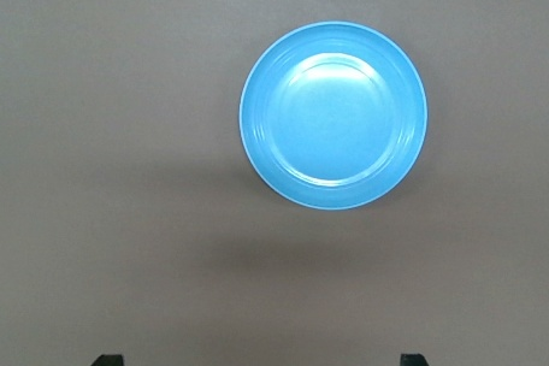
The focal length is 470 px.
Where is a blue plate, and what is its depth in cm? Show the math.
Position in the image: (335, 110)
Edge pixels: (240, 115), (426, 115)
Apparent span = 426 − 240 = 186 px
Real span ≈ 19.7 cm
Depth = focal length × real span ÷ apparent span = 470 × 19.7 ÷ 186 = 49.8 cm
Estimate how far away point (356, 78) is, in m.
0.501
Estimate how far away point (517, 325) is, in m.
0.571
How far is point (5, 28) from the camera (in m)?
0.496
